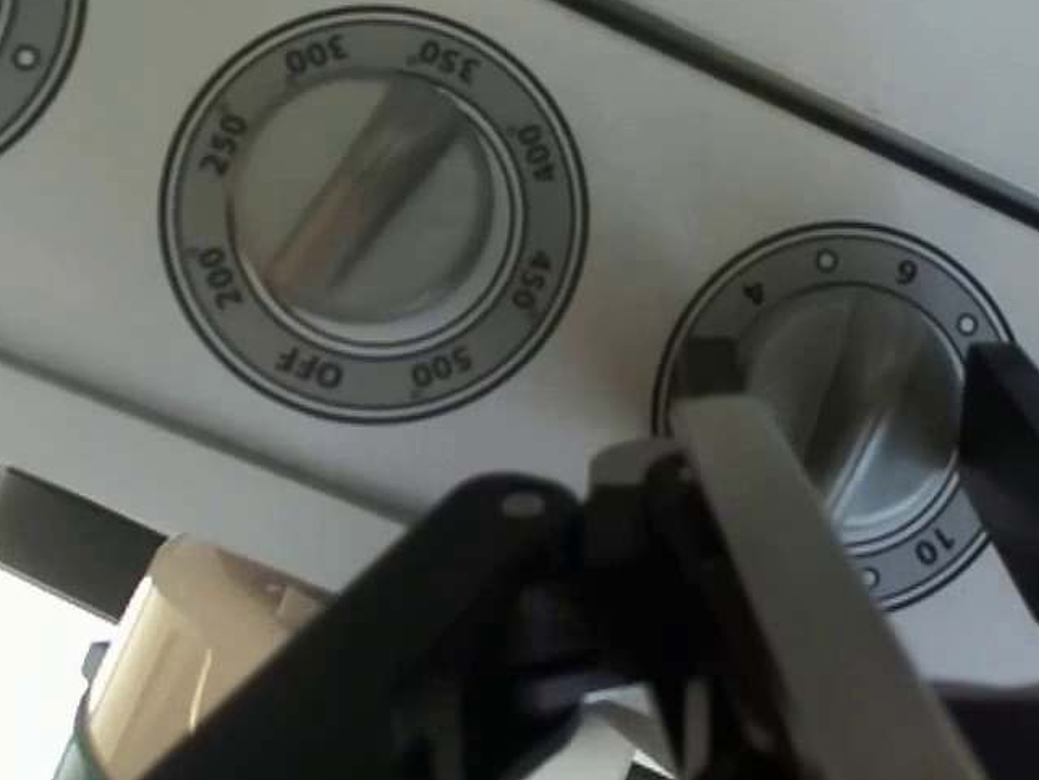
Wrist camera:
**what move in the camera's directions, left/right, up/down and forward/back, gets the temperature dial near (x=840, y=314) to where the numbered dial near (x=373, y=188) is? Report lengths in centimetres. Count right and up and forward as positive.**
-6.2, 1.7, -2.0

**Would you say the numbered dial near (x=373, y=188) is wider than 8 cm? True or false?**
False.

